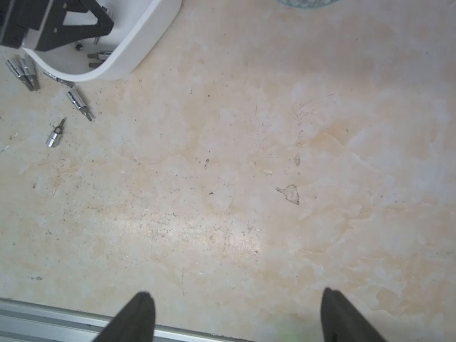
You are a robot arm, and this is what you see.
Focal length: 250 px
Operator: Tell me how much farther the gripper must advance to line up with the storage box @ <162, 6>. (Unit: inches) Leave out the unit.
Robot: 7.6
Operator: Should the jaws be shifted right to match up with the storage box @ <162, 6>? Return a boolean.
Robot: False
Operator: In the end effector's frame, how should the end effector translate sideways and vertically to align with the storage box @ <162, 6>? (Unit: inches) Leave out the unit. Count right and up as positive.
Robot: [-2.8, 3.8]
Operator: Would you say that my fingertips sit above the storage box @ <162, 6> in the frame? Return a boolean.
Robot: False
